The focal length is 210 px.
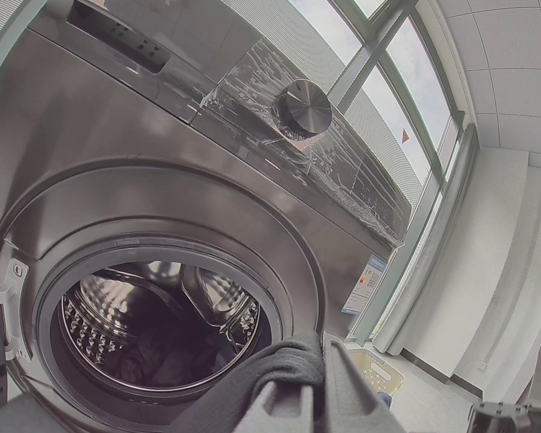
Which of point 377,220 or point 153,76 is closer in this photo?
point 153,76

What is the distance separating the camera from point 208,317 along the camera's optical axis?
547mm

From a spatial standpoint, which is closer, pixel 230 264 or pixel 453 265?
pixel 230 264

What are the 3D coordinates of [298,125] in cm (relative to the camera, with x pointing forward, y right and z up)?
(19.8, 2.6, 9.1)

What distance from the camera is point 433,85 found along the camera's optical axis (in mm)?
1482

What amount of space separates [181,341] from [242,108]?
1.539ft

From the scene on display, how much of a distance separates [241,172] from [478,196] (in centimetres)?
288.7

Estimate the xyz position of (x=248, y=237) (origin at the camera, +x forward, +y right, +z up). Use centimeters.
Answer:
(22.9, -2.4, -2.3)

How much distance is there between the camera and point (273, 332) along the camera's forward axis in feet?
0.866

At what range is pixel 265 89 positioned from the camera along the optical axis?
0.184m

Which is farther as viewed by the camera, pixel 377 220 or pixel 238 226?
pixel 377 220

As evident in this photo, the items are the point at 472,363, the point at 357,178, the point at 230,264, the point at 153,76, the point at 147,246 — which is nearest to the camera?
the point at 153,76

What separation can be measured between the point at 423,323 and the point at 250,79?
2508 mm

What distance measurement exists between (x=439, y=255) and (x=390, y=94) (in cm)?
165.6

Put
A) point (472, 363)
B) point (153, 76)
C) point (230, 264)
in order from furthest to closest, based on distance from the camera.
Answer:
point (472, 363)
point (230, 264)
point (153, 76)

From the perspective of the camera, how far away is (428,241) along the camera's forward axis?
1.687 metres

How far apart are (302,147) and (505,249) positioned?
8.653 feet

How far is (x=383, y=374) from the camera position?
68.2cm

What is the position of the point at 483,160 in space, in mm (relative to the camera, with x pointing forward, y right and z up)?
(1784, 2702, 798)

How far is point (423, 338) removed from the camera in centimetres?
157.7

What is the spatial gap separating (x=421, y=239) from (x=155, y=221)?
2.247m

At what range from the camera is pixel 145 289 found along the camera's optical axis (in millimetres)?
454

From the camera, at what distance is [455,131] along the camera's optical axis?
1789 millimetres
